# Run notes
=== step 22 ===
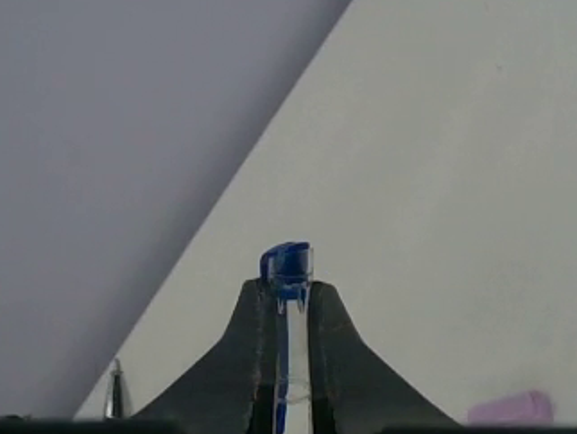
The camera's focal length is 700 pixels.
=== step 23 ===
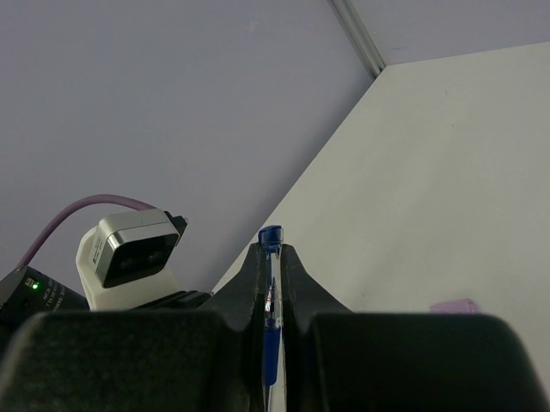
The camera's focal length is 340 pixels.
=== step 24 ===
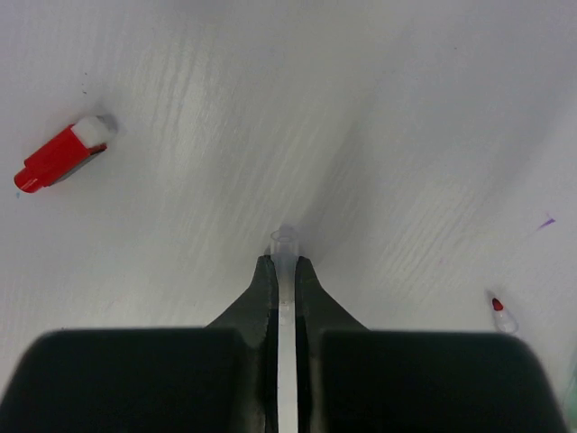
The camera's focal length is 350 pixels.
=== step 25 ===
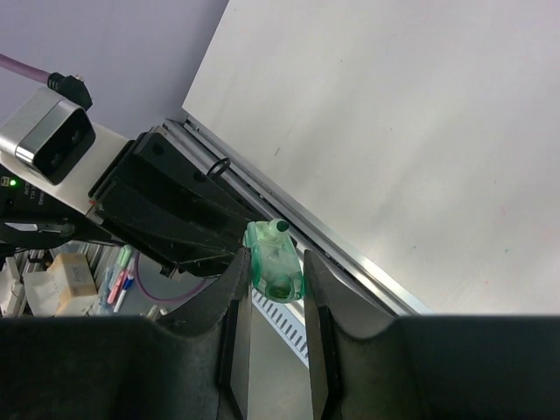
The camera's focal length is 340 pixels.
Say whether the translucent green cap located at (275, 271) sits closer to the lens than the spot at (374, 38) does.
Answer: yes
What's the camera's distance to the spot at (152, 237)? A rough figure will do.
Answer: 24 cm
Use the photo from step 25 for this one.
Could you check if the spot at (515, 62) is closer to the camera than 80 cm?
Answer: yes
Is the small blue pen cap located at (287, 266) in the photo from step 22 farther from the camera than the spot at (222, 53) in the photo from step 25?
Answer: no
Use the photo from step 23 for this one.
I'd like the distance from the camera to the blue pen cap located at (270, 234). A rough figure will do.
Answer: 15 cm
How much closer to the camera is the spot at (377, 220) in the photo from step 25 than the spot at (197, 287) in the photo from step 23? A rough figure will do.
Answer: 28 cm
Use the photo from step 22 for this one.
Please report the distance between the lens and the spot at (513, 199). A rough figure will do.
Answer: 51 cm
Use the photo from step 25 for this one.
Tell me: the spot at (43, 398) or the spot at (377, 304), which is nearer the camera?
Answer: the spot at (43, 398)
